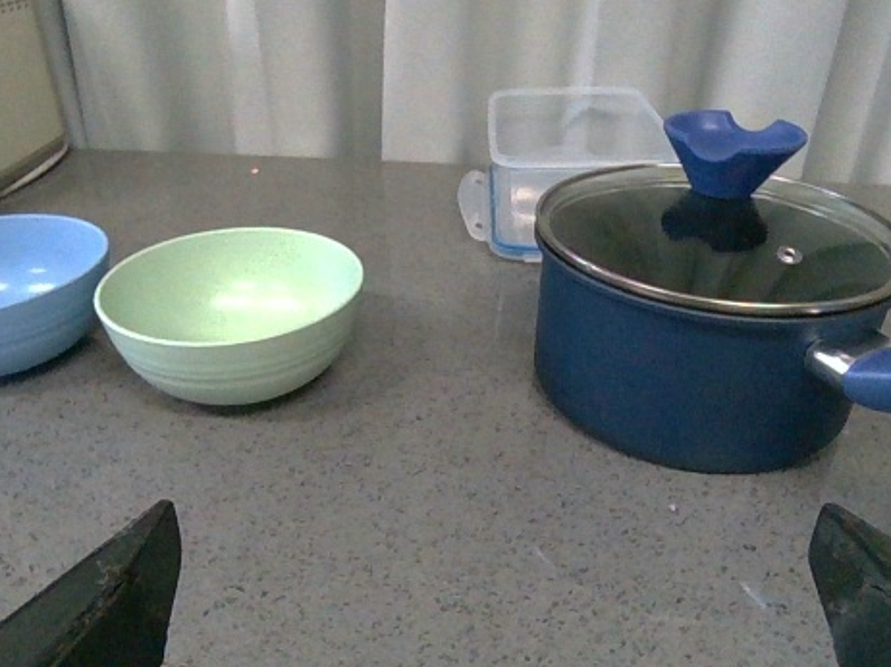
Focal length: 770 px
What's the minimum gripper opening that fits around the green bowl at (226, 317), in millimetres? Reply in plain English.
To fit around the green bowl at (226, 317), the fingers should spread 123 mm.
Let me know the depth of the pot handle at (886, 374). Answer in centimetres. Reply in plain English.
The pot handle at (886, 374) is at a depth of 27.8 cm.
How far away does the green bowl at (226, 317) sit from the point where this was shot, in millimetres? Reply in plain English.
The camera sees the green bowl at (226, 317) at a depth of 442 mm.
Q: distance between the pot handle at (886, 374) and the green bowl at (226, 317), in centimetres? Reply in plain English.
The vector from the pot handle at (886, 374) to the green bowl at (226, 317) has a length of 32.6 cm.
